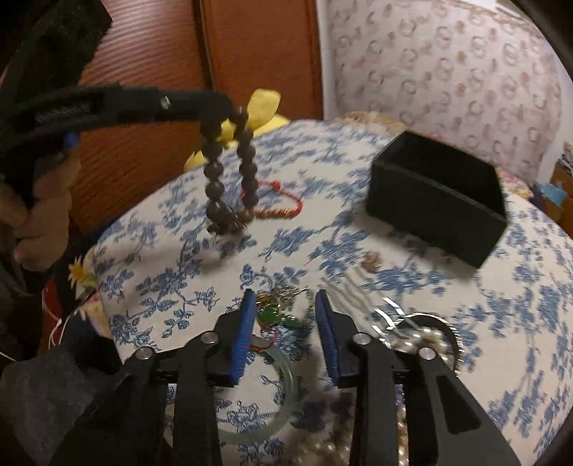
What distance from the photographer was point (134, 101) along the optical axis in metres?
0.066

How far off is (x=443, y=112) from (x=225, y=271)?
216.9 centimetres

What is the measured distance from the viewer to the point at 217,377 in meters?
0.061

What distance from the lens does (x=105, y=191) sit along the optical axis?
0.562m

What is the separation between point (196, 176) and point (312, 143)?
192 millimetres

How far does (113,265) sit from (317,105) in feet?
4.615

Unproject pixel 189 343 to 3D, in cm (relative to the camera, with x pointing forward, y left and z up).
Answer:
(7.2, 3.6, -3.9)

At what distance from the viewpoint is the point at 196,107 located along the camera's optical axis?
0.320 ft

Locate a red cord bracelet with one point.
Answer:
(283, 201)

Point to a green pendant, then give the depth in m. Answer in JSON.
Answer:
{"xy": [269, 315], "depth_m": 0.144}

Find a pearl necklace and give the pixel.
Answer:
(419,337)

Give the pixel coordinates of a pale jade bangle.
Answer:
[287,394]

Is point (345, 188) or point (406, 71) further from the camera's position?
point (406, 71)

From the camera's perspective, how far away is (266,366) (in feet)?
0.394

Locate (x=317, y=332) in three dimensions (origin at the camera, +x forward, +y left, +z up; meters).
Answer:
(0.133, -0.020, -0.058)

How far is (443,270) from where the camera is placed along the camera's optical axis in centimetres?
14.8

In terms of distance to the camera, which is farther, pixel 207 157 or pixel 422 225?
pixel 422 225

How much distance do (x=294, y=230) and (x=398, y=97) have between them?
213.3cm

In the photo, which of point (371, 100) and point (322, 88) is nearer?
point (322, 88)

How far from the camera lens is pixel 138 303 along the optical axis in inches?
6.20

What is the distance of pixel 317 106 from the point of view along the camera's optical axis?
3.952 feet
